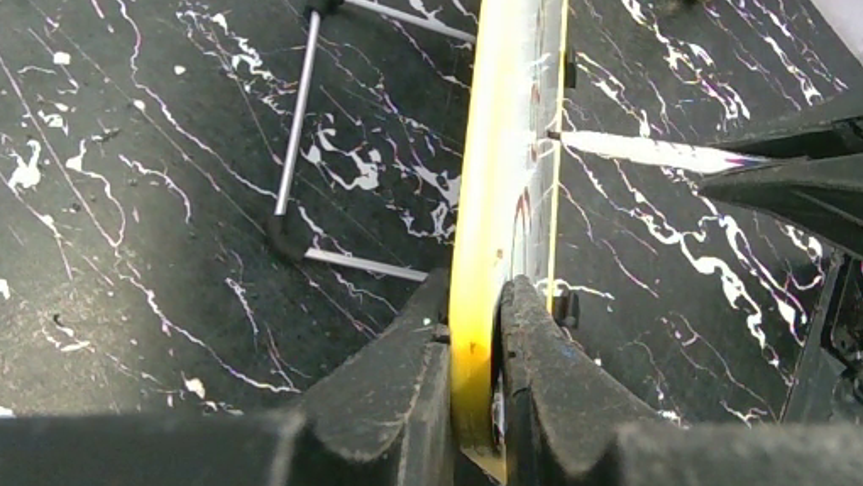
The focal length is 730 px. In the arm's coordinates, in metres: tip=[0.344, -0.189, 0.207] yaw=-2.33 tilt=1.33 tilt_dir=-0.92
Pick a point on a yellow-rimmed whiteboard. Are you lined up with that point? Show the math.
Yellow-rimmed whiteboard: at (508, 100)
Where the gripper would land, going straight down: (215, 398)
Error right in the image ≈ -0.016 m, ignoring height (the point only appears right of the landing spot because of the viewpoint)
Error up in the image ≈ 0.020 m
Image right, in the arm's axes = (cos(yaw), sin(yaw)) = (cos(-2.33), sin(-2.33)) = (-0.688, -0.725)
Image up, in the arm's axes = (-sin(yaw), cos(yaw)) = (0.725, -0.688)
Move = error right · image right + error up · image up = -0.016 · (-0.688, -0.725) + 0.020 · (0.725, -0.688) = (0.026, -0.002) m
Target = tip + move = (0.344, -0.189) + (0.026, -0.002) = (0.370, -0.191) m
Distance to move = √(0.026² + (-0.002)²) = 0.026 m
Lined up (within 0.02 m)? 0.026 ≥ 0.02, so no
